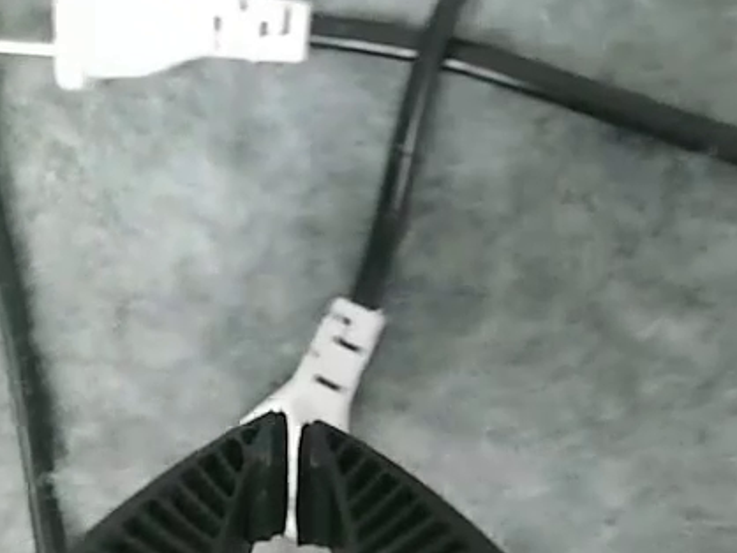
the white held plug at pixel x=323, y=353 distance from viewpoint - 0.138 m.
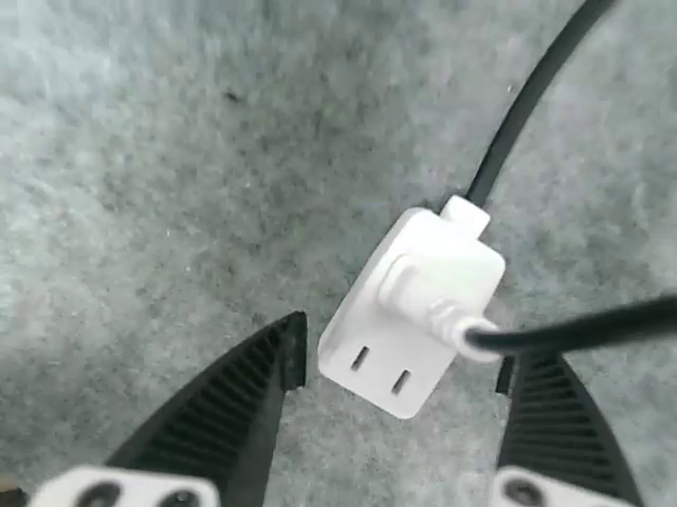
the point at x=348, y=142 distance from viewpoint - 0.128 m.
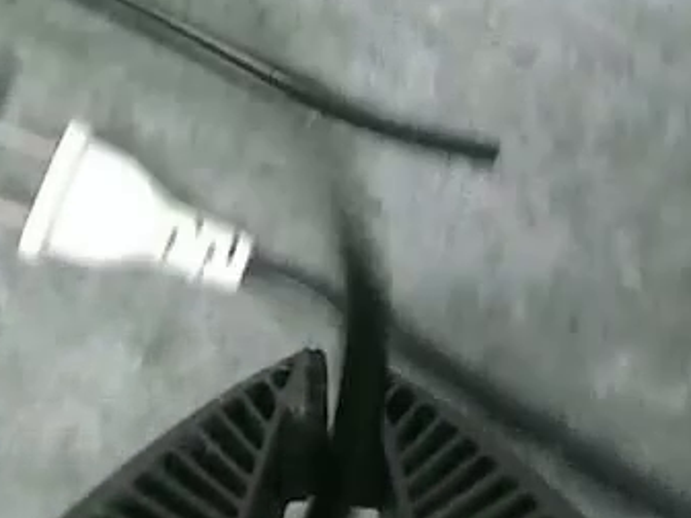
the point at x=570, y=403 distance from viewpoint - 0.176 m.
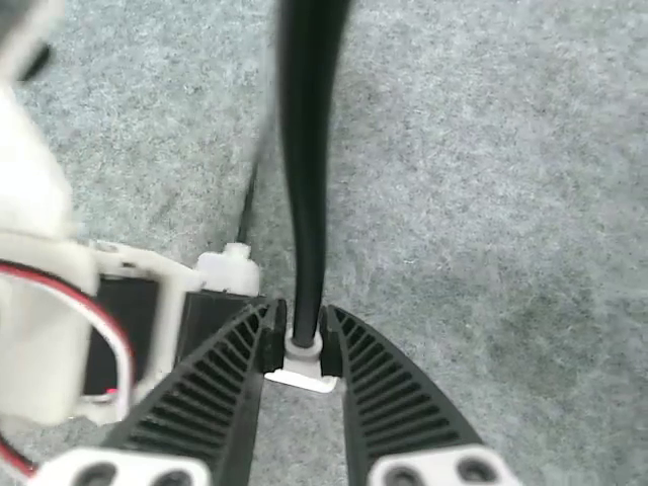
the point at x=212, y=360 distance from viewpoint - 0.102 m.
